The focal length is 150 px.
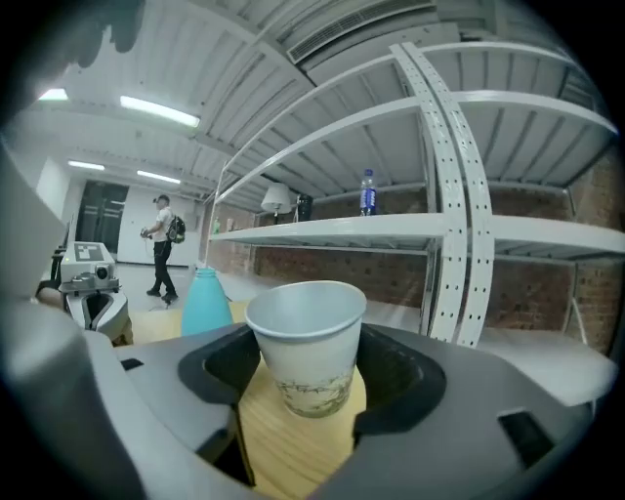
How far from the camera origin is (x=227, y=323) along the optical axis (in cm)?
16.8

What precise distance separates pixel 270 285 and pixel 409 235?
114.8cm

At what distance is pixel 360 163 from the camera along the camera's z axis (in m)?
0.713

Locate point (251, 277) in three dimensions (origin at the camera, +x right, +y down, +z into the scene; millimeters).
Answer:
(-621, 285, 1530)

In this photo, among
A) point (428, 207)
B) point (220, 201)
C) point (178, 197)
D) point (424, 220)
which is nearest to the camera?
point (424, 220)

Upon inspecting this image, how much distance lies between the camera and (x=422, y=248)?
26.64 inches

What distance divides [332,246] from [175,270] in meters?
5.235

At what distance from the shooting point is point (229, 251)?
2639 mm

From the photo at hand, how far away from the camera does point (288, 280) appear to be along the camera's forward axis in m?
1.493

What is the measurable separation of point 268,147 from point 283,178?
0.477 metres

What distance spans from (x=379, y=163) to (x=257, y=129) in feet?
7.508

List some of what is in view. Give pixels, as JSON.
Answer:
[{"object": "cup", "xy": [308, 354]}]

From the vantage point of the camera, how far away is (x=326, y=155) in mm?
695

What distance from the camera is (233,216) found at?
2.651 meters

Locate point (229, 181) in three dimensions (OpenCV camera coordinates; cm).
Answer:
(-190.9, -168.3, 309.8)

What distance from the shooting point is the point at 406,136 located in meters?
0.444

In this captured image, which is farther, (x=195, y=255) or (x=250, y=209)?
(x=195, y=255)

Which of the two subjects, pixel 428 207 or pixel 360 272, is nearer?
pixel 428 207
